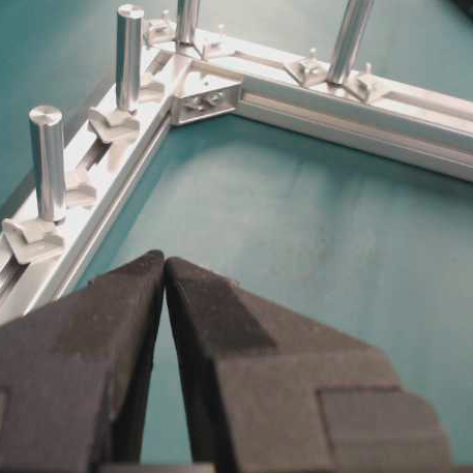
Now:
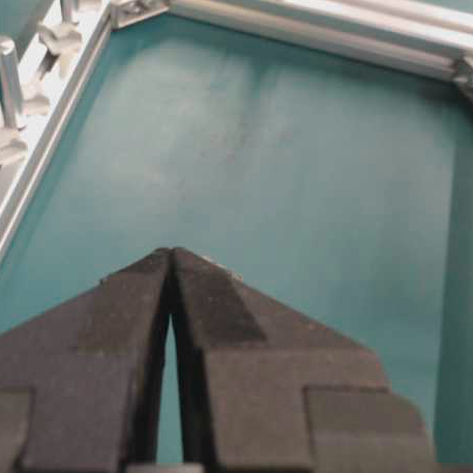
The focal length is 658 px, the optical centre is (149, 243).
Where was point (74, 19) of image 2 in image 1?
[130, 107]
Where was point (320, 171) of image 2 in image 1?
[418, 300]
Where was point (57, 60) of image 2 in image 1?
[108, 150]
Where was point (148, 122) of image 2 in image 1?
[208, 229]
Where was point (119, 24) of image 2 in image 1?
[179, 120]
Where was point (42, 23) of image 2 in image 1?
[95, 108]
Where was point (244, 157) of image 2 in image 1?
[324, 277]
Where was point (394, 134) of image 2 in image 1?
out of view
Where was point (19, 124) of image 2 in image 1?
[56, 216]
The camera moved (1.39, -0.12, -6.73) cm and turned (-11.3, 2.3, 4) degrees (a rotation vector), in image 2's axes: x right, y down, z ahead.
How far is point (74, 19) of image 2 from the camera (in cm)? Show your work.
Match in image 1: (130, 107)
Lens distortion: small
Without the rotation = (130, 107) rotated by (11.3, -2.3, -4) degrees = (87, -34)
Shift in y = -34 - 19 = -53 px
Pixels from centre = -34 - 243 = -277 px
Depth = (focal length * move down - pixels from centre * move ahead) / shift = (658 * (-0.12) - (-277) * (-6.73)) / (-53) = (-78.96 - 1864.21) / (-53) = -1943.17 / (-53) = 36.7 cm
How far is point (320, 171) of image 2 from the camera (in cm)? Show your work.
Match in image 1: (418, 300)
Lens distortion: small
Without the rotation = (418, 300) rotated by (11.3, -2.3, -4) degrees = (388, 152)
Shift in x = 388 - 320 = 68 px
Pixels from centre = 388 - 149 = 239 px
Depth = (focal length * move right - pixels from centre * move ahead) / shift = (658 * 1.39 - 239 * (-6.73)) / 68 = (914.62 - (-1608.47)) / 68 = 2523.09 / 68 = 37.1 cm
